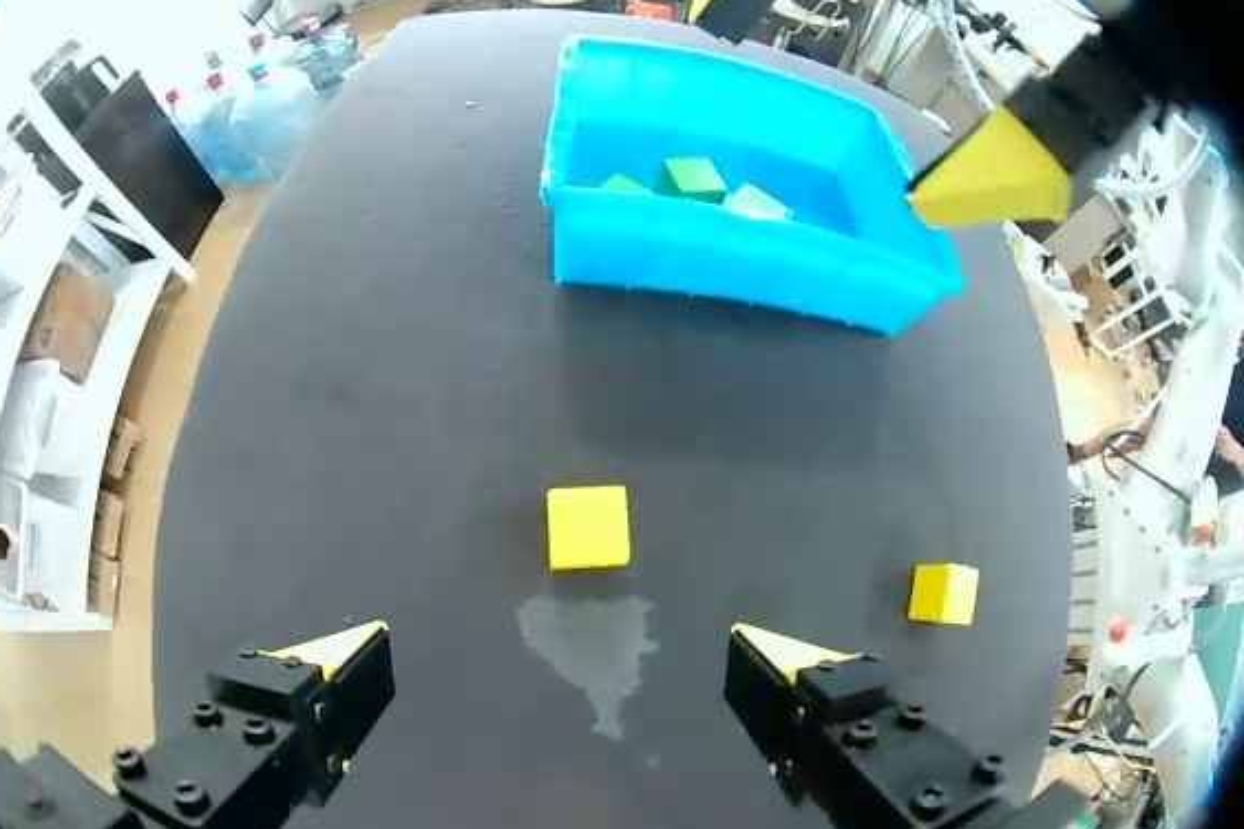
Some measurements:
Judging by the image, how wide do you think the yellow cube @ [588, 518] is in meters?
0.031 metres
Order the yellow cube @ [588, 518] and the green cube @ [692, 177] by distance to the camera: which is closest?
the yellow cube
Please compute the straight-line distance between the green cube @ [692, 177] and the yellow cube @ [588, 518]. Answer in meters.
0.191 metres
